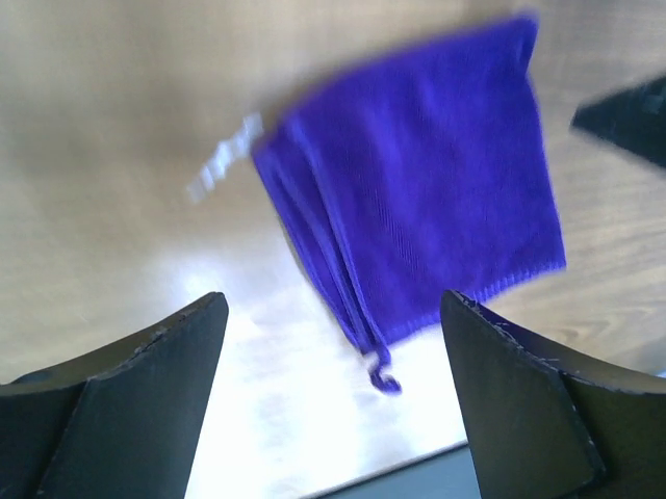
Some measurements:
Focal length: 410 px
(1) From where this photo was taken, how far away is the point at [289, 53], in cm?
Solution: approx. 17.8 cm
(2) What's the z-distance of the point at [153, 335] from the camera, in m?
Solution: approx. 0.100 m
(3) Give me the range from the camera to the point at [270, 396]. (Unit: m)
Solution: approx. 0.232 m
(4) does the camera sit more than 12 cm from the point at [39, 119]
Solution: yep
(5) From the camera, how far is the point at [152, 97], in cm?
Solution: approx. 16.4 cm
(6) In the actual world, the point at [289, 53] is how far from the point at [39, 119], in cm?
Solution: approx. 10.2 cm
